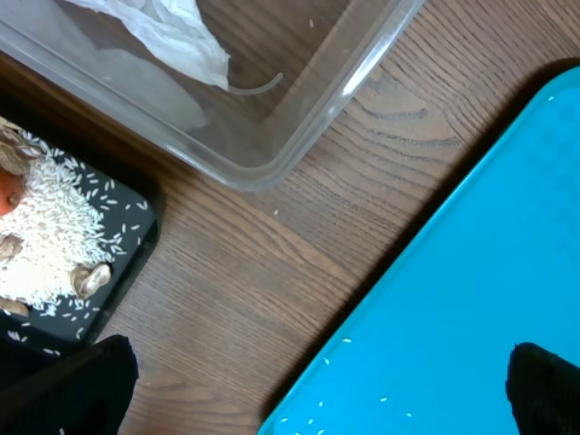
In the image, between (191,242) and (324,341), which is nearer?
(191,242)

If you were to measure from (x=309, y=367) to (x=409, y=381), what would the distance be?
91mm

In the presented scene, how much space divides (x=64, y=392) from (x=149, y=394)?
0.962ft

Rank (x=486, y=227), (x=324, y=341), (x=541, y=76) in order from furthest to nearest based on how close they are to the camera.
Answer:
(x=324, y=341) → (x=486, y=227) → (x=541, y=76)

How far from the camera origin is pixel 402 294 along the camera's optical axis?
0.297 metres

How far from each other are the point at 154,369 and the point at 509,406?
315 millimetres

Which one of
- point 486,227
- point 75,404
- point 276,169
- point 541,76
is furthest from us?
point 486,227

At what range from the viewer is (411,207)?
274mm

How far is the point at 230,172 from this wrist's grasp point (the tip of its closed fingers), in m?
0.092

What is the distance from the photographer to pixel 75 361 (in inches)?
3.13

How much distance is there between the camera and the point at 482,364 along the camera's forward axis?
324 millimetres

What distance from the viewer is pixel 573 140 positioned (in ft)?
0.830

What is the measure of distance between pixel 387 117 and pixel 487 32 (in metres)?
0.079

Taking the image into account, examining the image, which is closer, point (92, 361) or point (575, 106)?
point (92, 361)

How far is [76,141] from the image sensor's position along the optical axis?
0.255 m

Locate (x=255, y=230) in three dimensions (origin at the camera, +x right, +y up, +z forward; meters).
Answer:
(-0.023, -0.009, 0.279)

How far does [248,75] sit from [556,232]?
9.79 inches

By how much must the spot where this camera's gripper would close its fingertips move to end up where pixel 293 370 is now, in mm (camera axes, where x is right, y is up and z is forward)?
(-4, -93, 232)

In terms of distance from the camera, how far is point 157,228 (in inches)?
10.68

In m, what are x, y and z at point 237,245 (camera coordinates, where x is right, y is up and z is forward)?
(-0.036, -0.020, 0.283)

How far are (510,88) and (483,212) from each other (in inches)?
3.34

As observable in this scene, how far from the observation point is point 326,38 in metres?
0.232

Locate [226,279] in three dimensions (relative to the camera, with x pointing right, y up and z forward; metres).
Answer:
(-0.046, -0.046, 0.293)

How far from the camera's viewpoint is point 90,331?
30.2 centimetres

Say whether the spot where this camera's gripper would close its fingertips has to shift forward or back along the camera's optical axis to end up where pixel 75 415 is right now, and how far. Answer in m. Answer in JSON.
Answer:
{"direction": "back", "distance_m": 0.017}

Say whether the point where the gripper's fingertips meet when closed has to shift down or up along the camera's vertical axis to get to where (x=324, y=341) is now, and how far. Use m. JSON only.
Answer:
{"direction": "down", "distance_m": 0.066}
